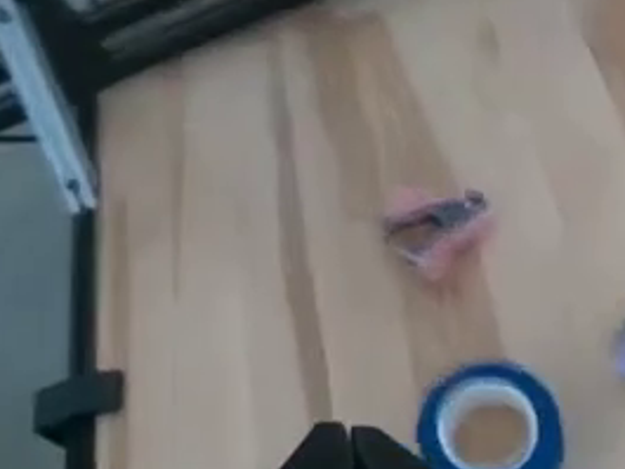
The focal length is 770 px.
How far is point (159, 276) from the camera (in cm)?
47.9
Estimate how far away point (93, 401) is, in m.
0.448
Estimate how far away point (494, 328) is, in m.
0.380
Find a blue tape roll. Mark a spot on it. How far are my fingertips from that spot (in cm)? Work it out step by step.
Where the fingertips would meet: pixel (352, 455), depth: about 10.9 cm
Blue tape roll: pixel (494, 382), depth: about 34.3 cm
Ahead = object depth - fingertip depth = 34.3 - 10.9 = 23.4 cm
Right of the fingertips: about 8.6 cm
Down from the fingertips: about 0.8 cm
Total distance = sqrt(ahead^2 + right^2 + down^2) = sqrt(23.4^2 + 8.6^2 + 0.8^2) = 24.9 cm
